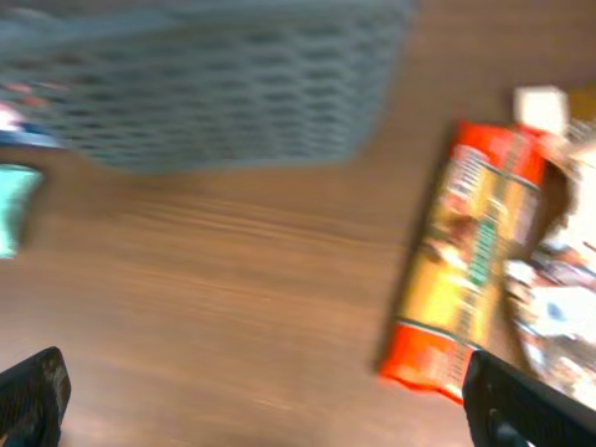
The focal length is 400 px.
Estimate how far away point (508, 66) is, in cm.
49.6
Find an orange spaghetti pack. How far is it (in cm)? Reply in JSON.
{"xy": [487, 193], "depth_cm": 40.9}
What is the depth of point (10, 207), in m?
0.517
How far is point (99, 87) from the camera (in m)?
0.318
